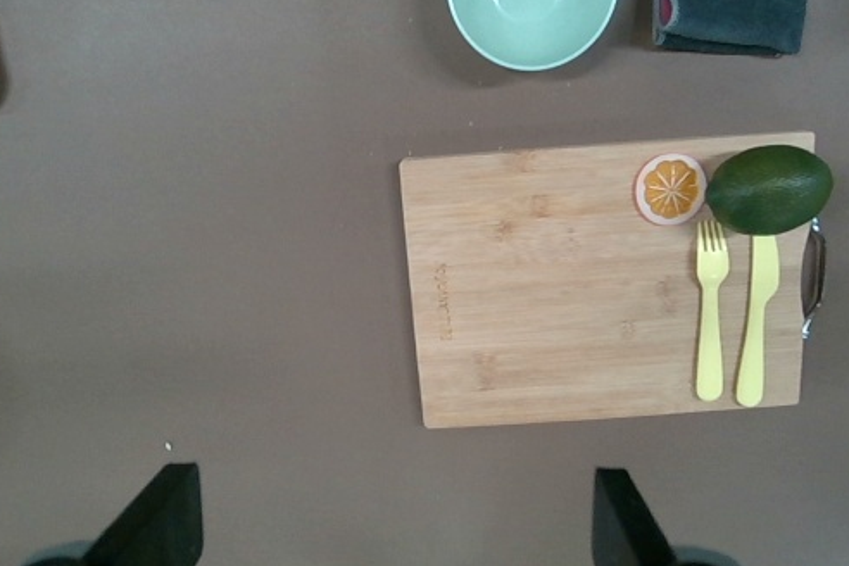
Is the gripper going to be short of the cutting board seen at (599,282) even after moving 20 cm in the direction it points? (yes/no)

yes

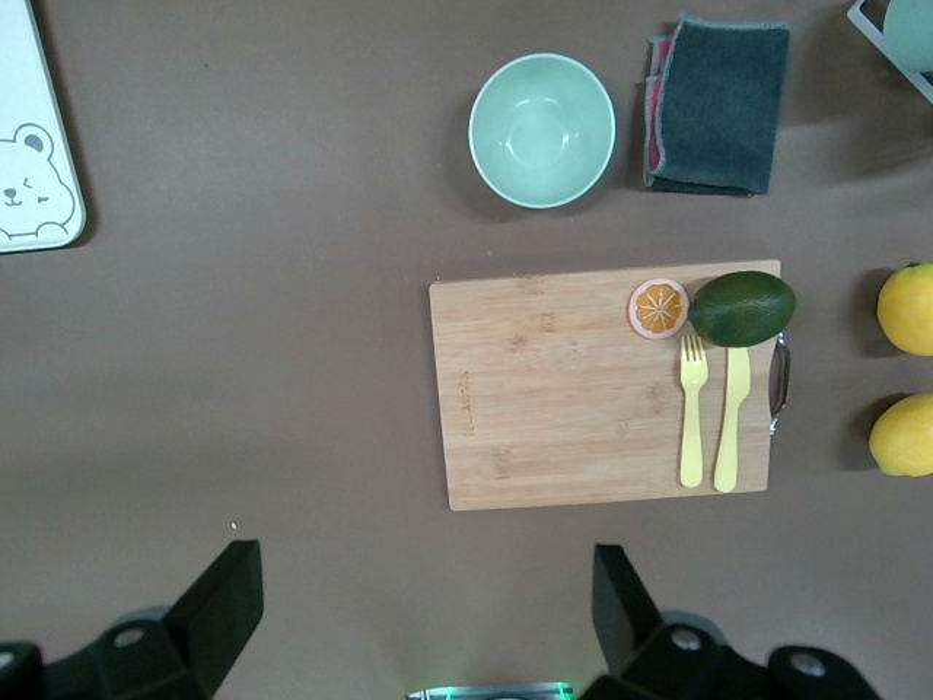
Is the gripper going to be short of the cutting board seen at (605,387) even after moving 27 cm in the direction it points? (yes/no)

yes

